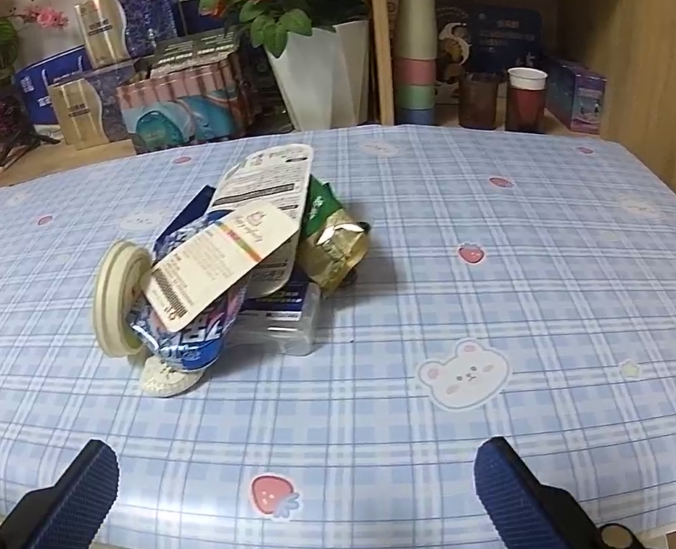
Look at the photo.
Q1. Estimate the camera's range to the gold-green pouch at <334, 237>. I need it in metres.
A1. 0.339

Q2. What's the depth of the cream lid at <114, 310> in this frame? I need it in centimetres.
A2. 27.5

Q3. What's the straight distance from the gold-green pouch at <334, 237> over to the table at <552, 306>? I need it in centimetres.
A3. 19.0

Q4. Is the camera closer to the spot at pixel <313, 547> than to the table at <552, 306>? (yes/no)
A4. Yes

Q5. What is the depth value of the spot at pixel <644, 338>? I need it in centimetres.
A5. 30.9

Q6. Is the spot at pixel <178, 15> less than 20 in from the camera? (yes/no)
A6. No

